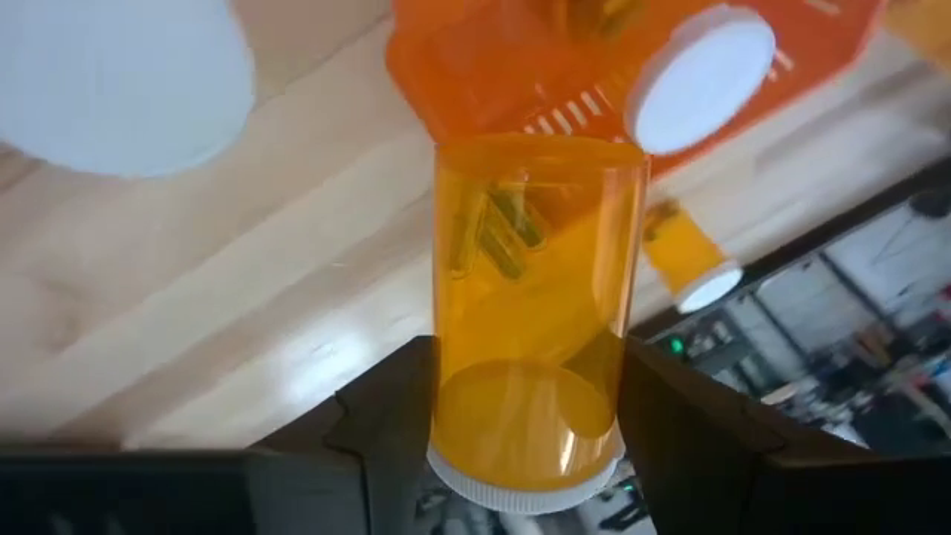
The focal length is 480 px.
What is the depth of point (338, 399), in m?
0.073
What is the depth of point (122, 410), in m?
0.278
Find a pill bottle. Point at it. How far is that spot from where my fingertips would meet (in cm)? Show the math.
Where the fingertips would meet: pixel (524, 351), depth ≈ 10.9 cm
Pill bottle: pixel (538, 311), depth ≈ 8.2 cm
Ahead = object depth - fingertip depth = 8.2 - 10.9 = -2.7 cm
Right of the fingertips ≈ 0.0 cm
Down from the fingertips ≈ -1.1 cm
Total distance = √(ahead² + right² + down²) = √((-2.7)² + 0.0² + (-1.1)²) = 2.9 cm
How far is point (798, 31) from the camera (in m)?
0.171
